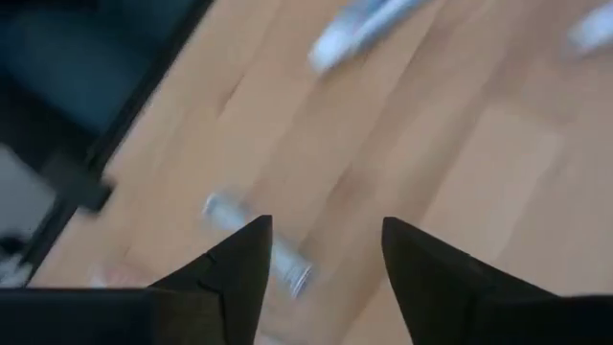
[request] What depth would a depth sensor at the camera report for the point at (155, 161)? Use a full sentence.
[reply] The z-distance from the camera to the point at (155, 161) is 214 mm.
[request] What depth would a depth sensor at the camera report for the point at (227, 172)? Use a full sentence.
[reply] The z-distance from the camera to the point at (227, 172) is 202 mm.
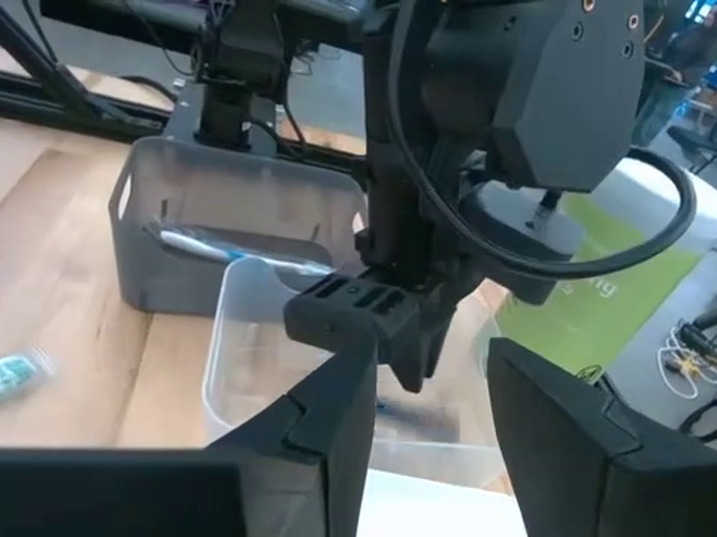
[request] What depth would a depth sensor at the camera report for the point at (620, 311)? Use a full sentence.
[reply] The z-distance from the camera to the point at (620, 311) is 336 mm.
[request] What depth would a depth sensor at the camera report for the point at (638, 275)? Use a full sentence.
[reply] The z-distance from the camera to the point at (638, 275) is 317 mm.
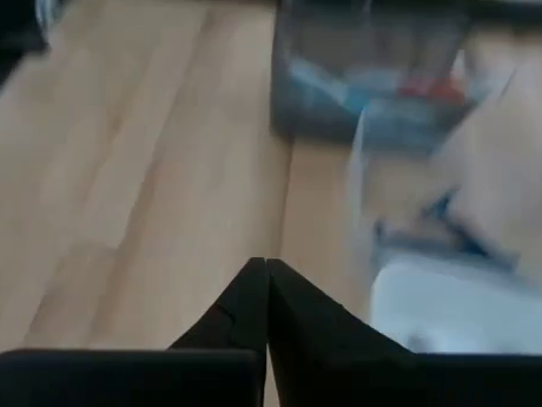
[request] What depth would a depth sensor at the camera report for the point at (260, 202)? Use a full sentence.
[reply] The z-distance from the camera to the point at (260, 202) is 362 mm.
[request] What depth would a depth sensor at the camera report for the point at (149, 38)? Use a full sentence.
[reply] The z-distance from the camera to the point at (149, 38) is 481 mm.
